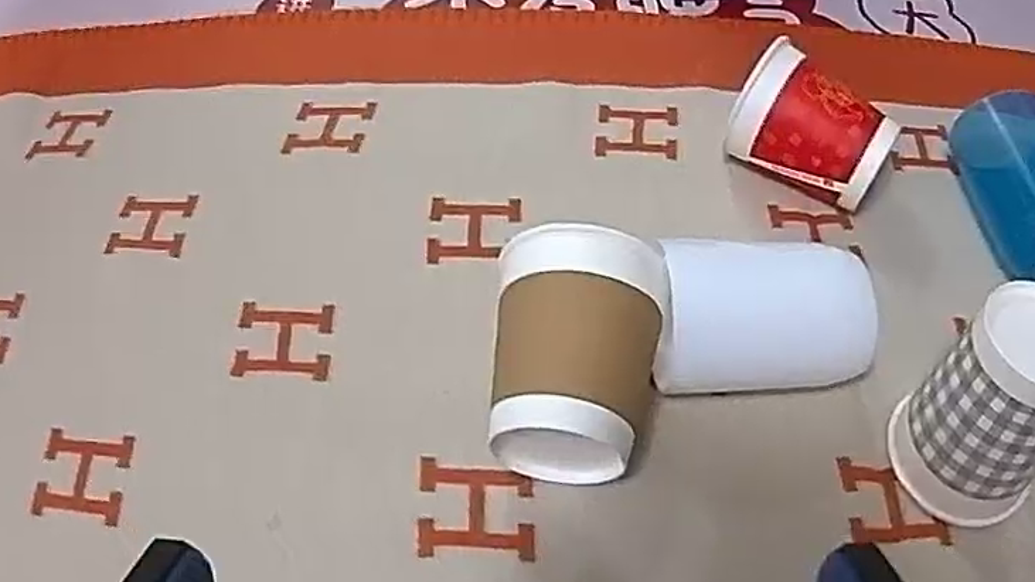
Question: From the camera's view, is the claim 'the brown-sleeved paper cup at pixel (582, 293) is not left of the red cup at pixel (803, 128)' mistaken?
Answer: yes

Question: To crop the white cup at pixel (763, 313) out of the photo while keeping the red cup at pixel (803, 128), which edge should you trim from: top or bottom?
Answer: bottom

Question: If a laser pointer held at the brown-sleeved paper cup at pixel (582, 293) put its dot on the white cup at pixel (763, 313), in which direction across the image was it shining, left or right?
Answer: right

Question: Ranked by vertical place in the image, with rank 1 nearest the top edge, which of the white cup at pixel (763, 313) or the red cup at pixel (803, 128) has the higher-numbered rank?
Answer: the white cup

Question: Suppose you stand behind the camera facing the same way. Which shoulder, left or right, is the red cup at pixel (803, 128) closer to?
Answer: right

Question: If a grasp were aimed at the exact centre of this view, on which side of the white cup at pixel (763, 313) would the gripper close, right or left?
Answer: left

